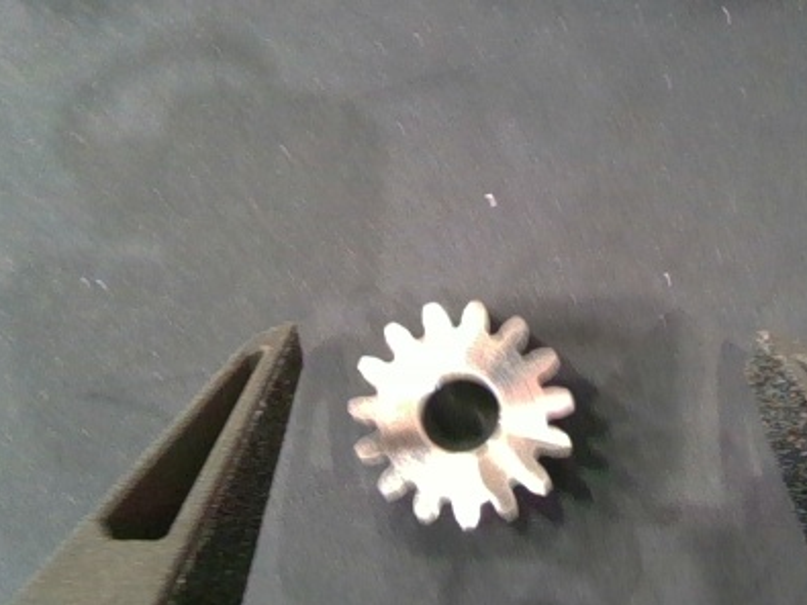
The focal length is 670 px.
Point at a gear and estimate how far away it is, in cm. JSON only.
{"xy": [481, 456], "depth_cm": 12.5}
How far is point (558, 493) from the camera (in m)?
0.151
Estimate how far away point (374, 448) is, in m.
0.126
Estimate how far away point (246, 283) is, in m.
0.150
